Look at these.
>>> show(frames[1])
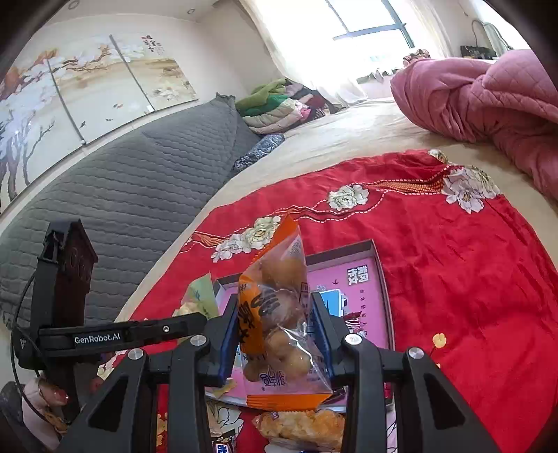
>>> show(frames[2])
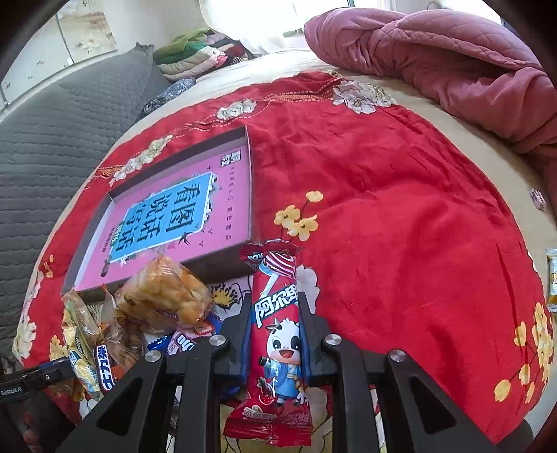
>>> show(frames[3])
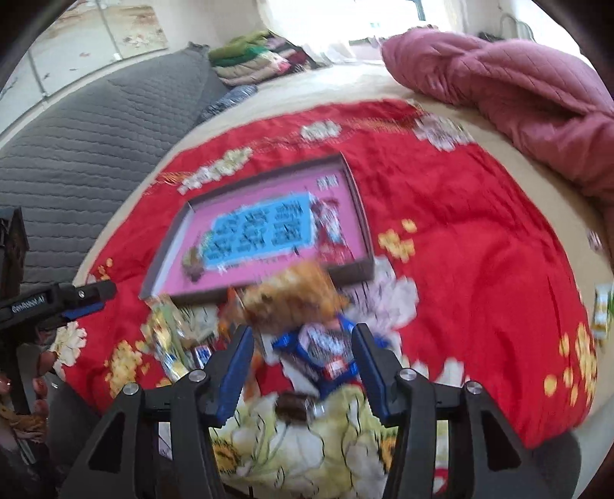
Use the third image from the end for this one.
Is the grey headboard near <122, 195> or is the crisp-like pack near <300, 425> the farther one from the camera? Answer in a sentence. Of the pair the grey headboard near <122, 195> and the crisp-like pack near <300, 425>, the one farther out is the grey headboard.
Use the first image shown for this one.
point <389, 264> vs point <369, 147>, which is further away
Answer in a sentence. Depth comparison of point <389, 264> and point <369, 147>: the farther is point <369, 147>.
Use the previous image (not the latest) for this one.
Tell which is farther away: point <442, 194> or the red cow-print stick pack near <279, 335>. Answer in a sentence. From the camera's viewpoint, the farther of point <442, 194> and the red cow-print stick pack near <279, 335> is point <442, 194>.
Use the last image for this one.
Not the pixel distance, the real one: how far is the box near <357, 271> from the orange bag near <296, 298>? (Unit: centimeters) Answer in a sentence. Going straight from the box near <357, 271> to the orange bag near <296, 298> covers 6.6 cm.
